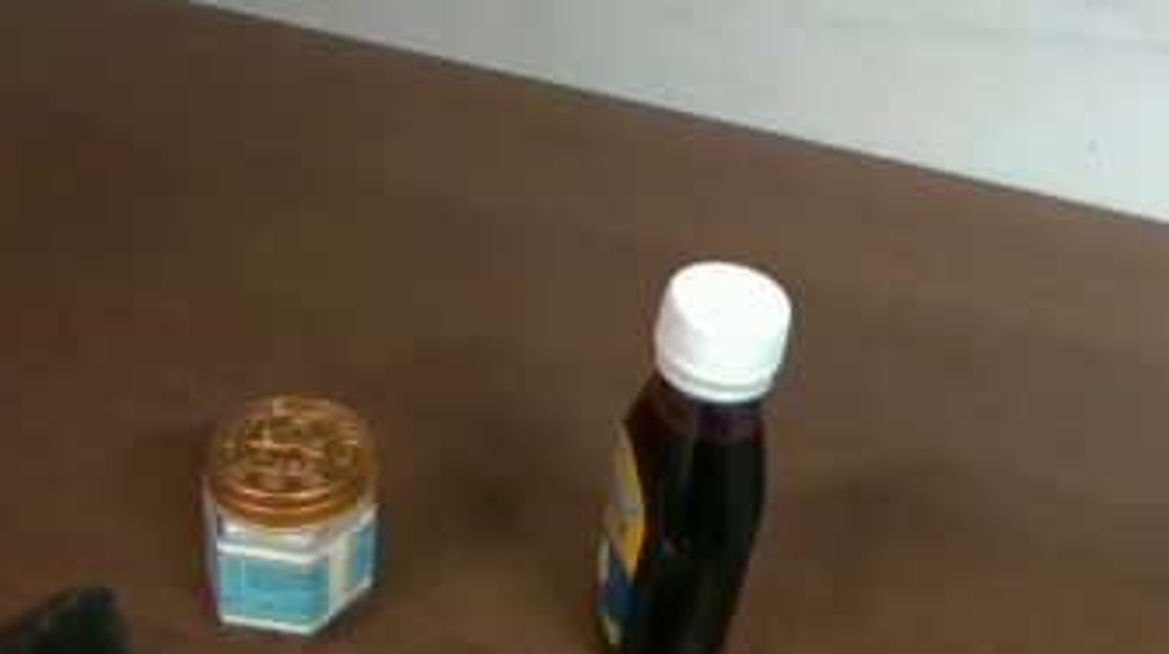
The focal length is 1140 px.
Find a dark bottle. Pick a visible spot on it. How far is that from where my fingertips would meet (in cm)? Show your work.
Where the fingertips would meet: at (686, 642), depth ≈ 9.5 cm
Dark bottle: at (687, 452), depth ≈ 26.5 cm
Ahead = object depth - fingertip depth = 26.5 - 9.5 = 17.0 cm
Right of the fingertips ≈ -0.1 cm
Down from the fingertips ≈ 1.6 cm
Total distance = √(ahead² + right² + down²) = √(17.0² + (-0.1)² + 1.6²) = 17.1 cm
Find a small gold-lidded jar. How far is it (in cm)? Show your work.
Position in the image: (292, 449)
Opposite edges: (290, 396), (290, 631)
Size in the image = 631 - 396 = 235 px
True size ≈ 5.9 cm
Distance = focal length × true size / size in the image = 1140 × 5.9 / 235 = 28.6 cm
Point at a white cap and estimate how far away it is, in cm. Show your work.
Position in the image: (729, 313)
Opposite edges: (704, 400), (737, 268)
Size in the image = √((737 - 704)² + (400 - 268)²) = 136 px
True size ≈ 3.3 cm
Distance = focal length × true size / size in the image = 1140 × 3.3 / 136 = 27.7 cm
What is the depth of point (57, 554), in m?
0.30
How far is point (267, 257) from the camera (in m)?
0.44
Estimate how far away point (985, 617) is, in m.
0.34
